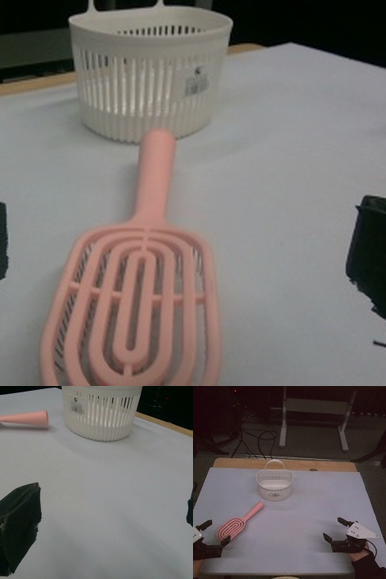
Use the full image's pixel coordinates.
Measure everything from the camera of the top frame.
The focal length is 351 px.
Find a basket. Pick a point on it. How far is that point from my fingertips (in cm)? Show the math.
Where the fingertips would meet: pixel (172, 216), depth: about 11.4 cm
Basket: pixel (151, 73), depth: about 29.6 cm
Forward = object depth - fingertip depth = 29.6 - 11.4 = 18.2 cm
Right of the fingertips: about -0.2 cm
Down from the fingertips: about -10.9 cm
Total distance = sqrt(forward^2 + right^2 + down^2) = sqrt(18.2^2 + (-0.2)^2 + (-10.9)^2) = 21.2 cm
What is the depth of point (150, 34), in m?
0.387
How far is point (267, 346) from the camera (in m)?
0.179
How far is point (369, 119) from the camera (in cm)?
41.1
